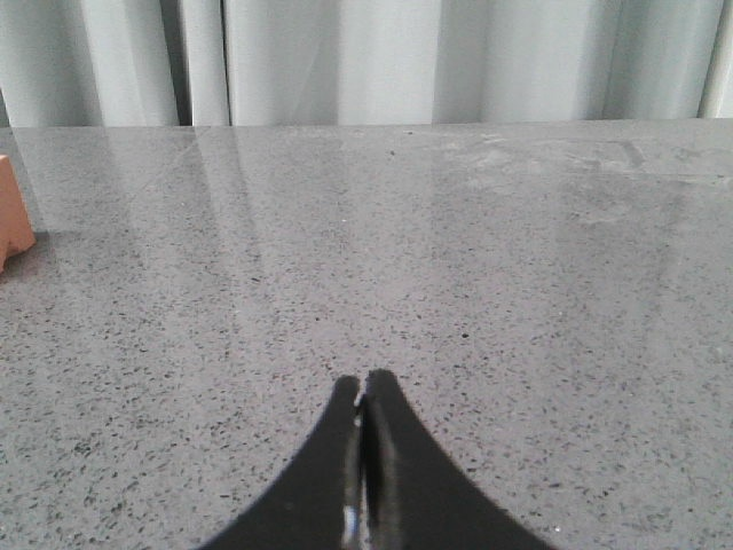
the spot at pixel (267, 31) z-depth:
60.2 cm
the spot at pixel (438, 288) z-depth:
31.5 cm
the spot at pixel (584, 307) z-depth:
29.5 cm
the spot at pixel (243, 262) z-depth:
34.7 cm
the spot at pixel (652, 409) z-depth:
22.8 cm
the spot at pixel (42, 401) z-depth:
23.8 cm
